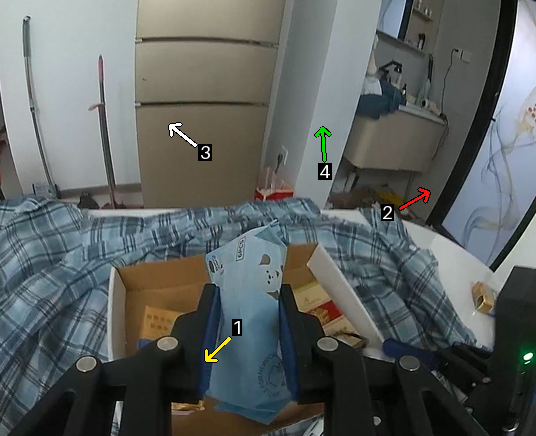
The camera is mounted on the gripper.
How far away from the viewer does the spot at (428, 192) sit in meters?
The depth is 1.917 m.

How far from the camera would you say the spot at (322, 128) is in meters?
Roughly 1.274 m from the viewpoint.

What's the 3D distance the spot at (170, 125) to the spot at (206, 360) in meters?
Straight line: 1.025 m.

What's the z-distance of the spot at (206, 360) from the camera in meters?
Looks like 0.074 m.

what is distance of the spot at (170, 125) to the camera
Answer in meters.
0.952 m, roughly.

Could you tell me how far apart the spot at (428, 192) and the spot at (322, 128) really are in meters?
1.236 m

